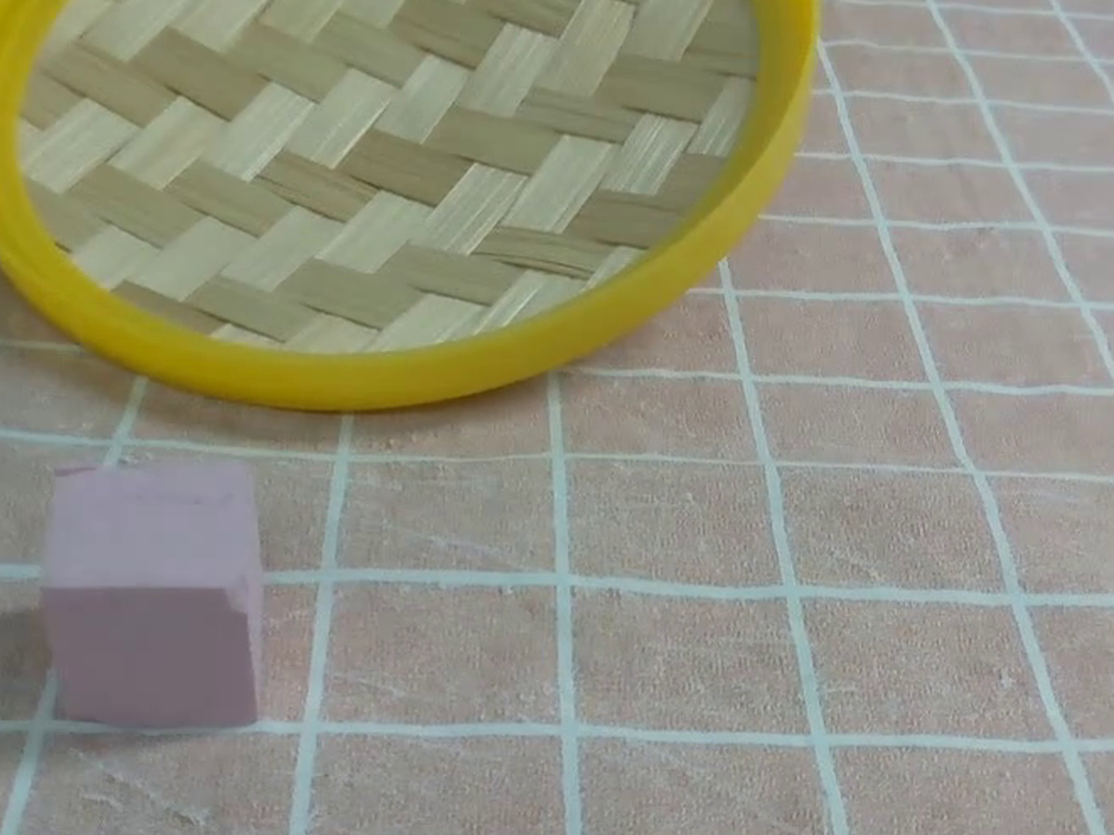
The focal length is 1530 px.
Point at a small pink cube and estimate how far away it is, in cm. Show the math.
Position in the image: (155, 557)
Edges: (151, 464), (151, 727)
Span in pixels = 727 - 464 = 263 px
Physical span: about 4.8 cm
Depth = focal length * physical span / span in pixels = 1530 * 4.8 / 263 = 27.9 cm
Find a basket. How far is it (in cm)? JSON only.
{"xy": [349, 181], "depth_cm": 40.2}
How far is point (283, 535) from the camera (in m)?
0.324
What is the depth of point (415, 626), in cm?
30.6
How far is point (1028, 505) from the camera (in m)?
0.346
